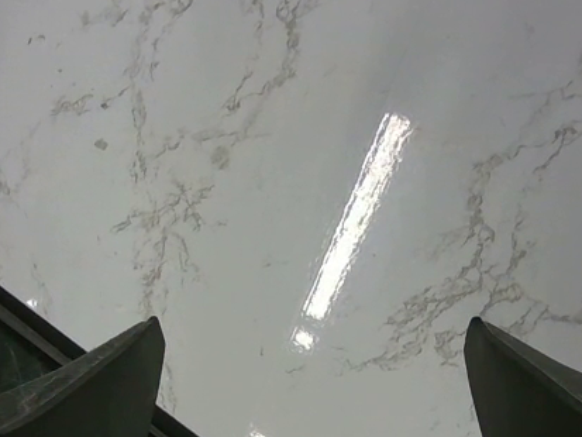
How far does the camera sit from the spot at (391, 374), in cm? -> That's 28 cm.
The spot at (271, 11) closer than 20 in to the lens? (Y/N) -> Y
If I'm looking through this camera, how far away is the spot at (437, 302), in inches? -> Depth: 11 in.
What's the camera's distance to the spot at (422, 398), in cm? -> Its depth is about 27 cm.
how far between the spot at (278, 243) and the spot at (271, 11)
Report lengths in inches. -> Looks like 5 in.
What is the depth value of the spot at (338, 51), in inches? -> Roughly 11 in from the viewpoint.
